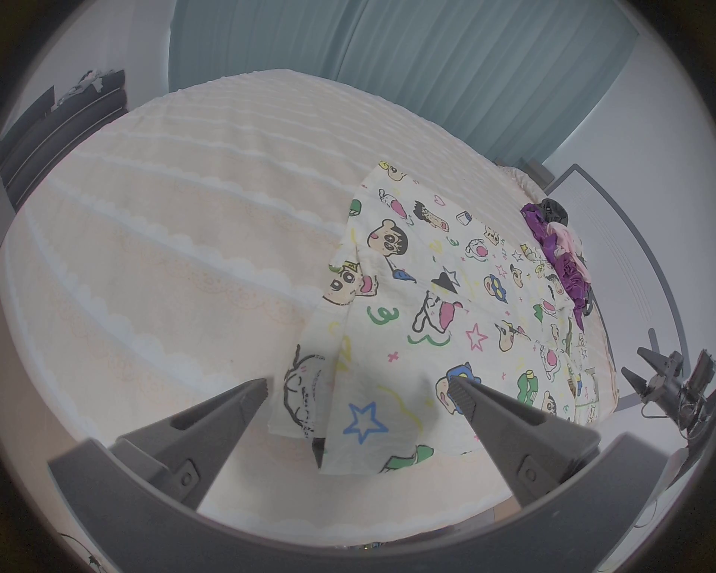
further back: the surface at (249, 304) or the surface at (315, 256):
the surface at (315, 256)
the surface at (349, 180) depth:
23 cm
the surface at (378, 195) range from camera:
23 cm
the surface at (385, 364) depth value:
11 cm
